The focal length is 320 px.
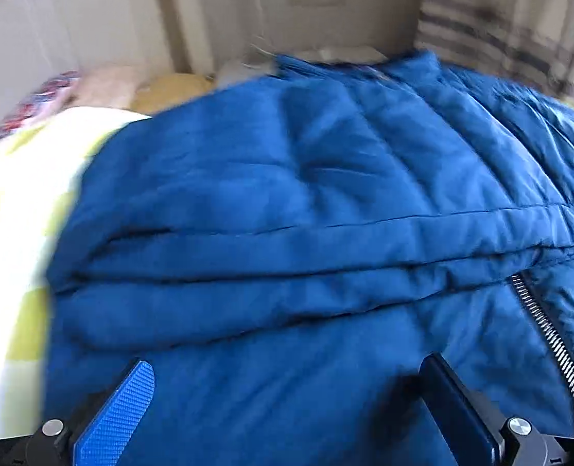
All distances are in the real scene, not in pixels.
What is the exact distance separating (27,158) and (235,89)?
0.747ft

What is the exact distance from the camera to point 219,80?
81.2cm

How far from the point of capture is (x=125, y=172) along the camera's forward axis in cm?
16.4

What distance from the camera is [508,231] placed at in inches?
4.93

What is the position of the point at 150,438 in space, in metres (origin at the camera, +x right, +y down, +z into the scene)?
(-0.056, 0.081, 0.100)

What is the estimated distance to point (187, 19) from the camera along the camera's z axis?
75.9 cm

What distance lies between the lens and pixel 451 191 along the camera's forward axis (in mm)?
136

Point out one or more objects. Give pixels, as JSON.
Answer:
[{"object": "white headboard", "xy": [2, 35]}, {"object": "striped curtain", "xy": [491, 29]}]

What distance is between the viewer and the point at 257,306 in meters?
0.12

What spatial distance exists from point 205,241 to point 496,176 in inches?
5.89

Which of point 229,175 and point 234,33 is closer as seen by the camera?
point 229,175

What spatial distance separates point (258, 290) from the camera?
122mm

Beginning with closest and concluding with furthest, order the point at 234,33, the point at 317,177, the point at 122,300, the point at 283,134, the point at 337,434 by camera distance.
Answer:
1. the point at 337,434
2. the point at 122,300
3. the point at 317,177
4. the point at 283,134
5. the point at 234,33

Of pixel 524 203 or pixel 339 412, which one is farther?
pixel 524 203

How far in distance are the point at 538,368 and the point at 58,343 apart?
0.761 feet

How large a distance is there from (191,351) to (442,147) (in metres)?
0.16

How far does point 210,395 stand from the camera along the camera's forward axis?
0.365ft

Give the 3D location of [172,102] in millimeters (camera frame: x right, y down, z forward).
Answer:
(-288, -341, 729)
